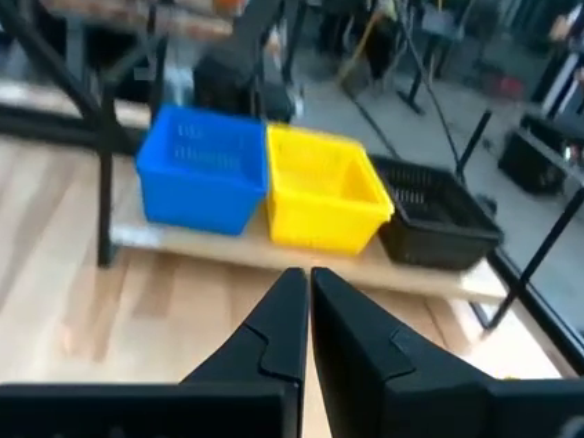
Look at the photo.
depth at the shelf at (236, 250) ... 16.2 inches.
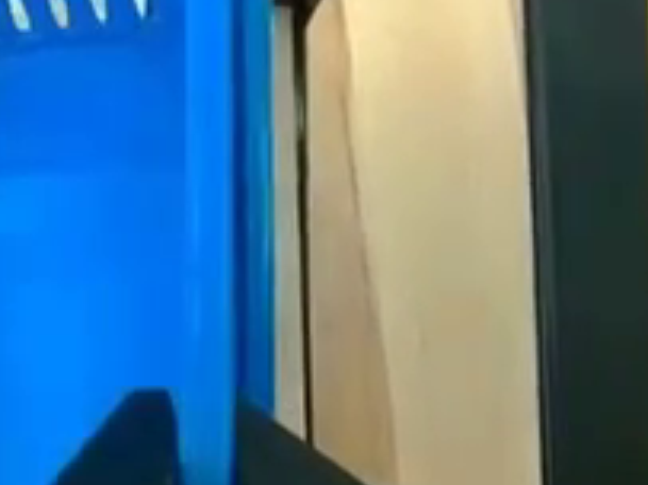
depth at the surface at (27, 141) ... 7.0 inches.
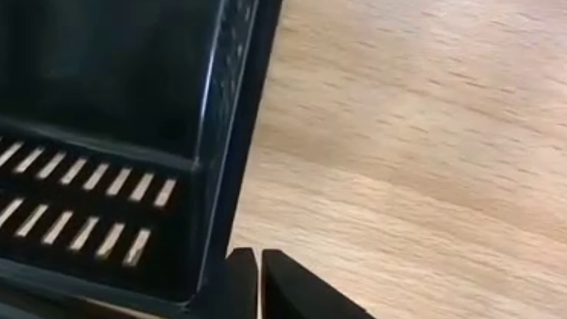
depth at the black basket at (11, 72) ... 7.5 inches.
